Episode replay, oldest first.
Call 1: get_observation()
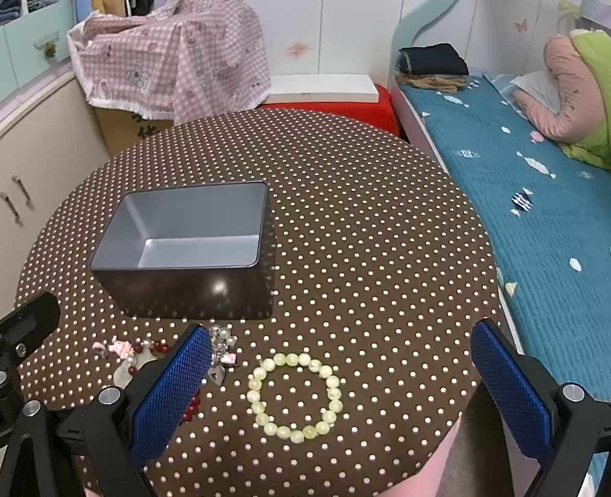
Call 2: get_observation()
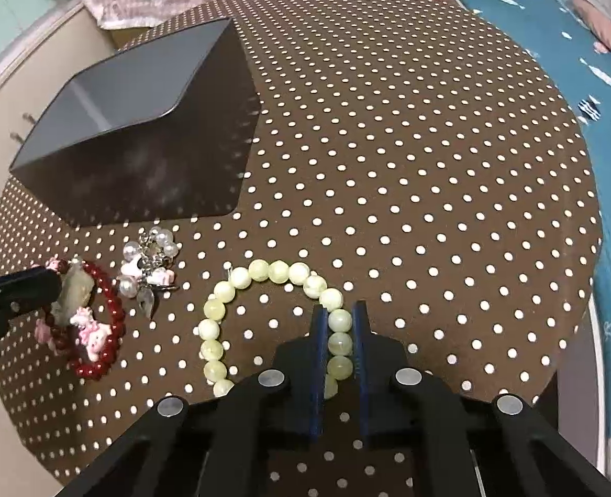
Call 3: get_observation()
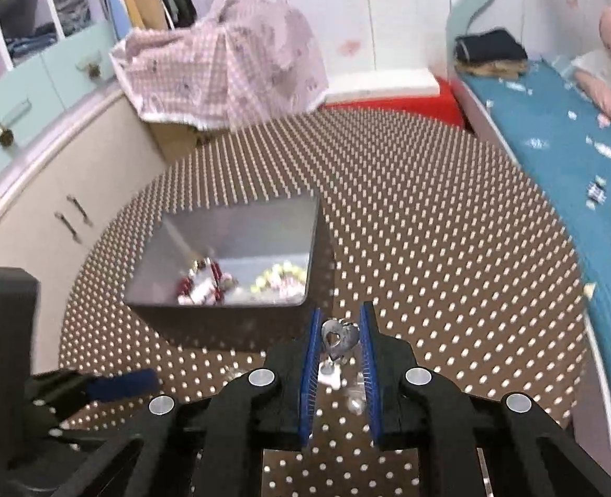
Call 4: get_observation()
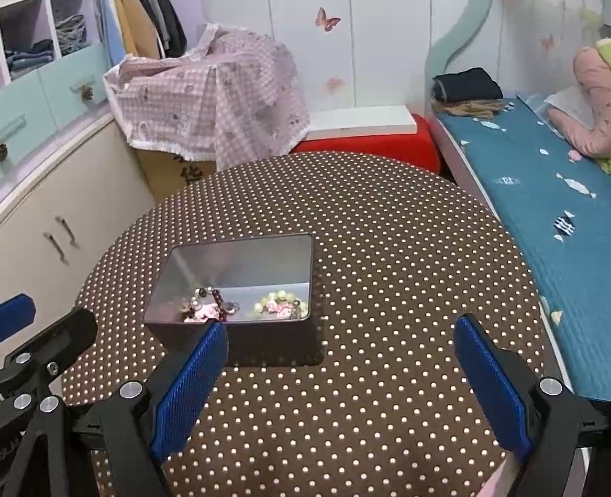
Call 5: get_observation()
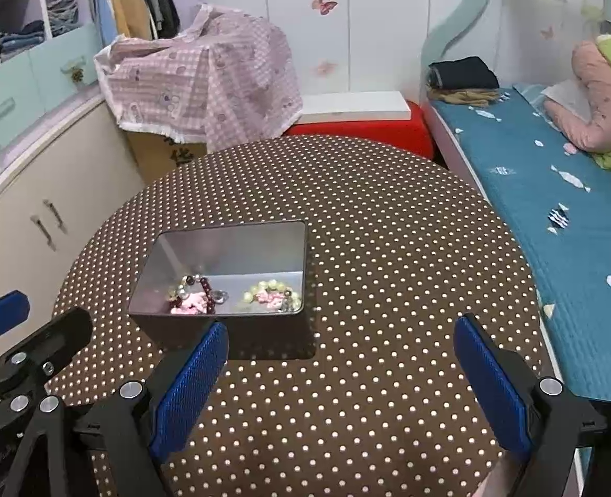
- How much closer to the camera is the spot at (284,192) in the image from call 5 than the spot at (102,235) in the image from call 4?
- 538 mm.
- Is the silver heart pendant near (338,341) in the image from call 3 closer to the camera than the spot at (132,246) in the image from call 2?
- Yes.
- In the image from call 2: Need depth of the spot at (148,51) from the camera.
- ~164 mm.
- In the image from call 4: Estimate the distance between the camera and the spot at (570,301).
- ~530 mm.
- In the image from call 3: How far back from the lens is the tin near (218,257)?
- ~309 mm.
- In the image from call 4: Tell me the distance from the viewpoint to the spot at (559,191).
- ~806 mm.
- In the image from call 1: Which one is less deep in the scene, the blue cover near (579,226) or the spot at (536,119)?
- The blue cover near (579,226).
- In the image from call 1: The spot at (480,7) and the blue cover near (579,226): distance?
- ~1279 mm.
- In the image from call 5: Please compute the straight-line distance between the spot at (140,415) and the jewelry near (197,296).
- ~245 mm.
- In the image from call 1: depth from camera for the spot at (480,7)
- ~1151 mm.
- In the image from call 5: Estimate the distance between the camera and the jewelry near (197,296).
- ~305 mm.
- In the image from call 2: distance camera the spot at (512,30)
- ~685 mm.
